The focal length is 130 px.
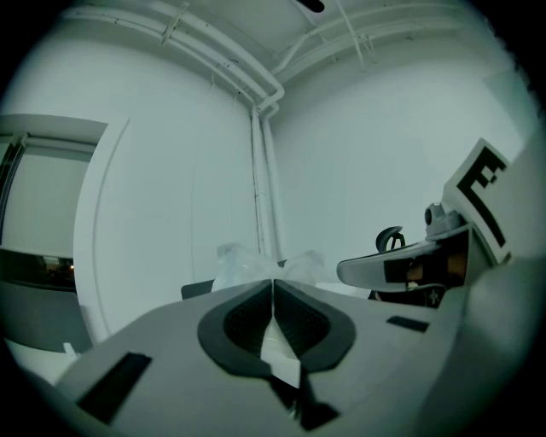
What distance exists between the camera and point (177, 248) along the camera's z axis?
552 millimetres

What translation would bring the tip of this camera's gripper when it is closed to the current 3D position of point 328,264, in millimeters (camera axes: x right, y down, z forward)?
(478, 349, 925)

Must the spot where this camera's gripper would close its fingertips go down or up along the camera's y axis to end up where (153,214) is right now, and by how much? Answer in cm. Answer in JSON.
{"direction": "up", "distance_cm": 6.9}

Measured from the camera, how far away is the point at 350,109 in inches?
37.85

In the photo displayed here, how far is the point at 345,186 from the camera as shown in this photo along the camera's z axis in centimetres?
100.4

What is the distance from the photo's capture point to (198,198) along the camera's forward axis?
0.69 metres

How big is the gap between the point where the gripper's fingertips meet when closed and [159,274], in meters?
0.67

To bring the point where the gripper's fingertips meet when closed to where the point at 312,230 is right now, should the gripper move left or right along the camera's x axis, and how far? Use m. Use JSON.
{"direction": "right", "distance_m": 0.355}

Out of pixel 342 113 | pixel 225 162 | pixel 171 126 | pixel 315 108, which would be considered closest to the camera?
pixel 171 126

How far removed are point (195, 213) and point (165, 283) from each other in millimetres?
397

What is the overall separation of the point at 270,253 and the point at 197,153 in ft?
2.85

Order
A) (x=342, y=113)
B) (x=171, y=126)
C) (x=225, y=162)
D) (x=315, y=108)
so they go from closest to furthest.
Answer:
(x=171, y=126), (x=225, y=162), (x=342, y=113), (x=315, y=108)

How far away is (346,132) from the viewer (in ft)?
3.26

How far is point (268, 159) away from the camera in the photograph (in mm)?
1328

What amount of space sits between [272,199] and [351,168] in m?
0.78

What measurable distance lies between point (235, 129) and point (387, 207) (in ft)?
4.87

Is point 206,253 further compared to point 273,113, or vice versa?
point 273,113

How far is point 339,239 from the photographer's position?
1003mm

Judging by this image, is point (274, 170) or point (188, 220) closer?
point (188, 220)

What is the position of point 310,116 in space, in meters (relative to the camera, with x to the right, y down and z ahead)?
(0.431, -1.155, 1.210)

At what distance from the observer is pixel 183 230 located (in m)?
0.60

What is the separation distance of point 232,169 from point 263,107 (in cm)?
100.1

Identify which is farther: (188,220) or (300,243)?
(300,243)

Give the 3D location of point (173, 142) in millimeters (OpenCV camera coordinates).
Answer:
(-606, -464, 603)

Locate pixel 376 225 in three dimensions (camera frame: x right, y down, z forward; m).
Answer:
(0.807, 0.061, 0.845)

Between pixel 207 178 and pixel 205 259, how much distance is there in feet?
1.65

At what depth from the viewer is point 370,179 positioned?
883 mm
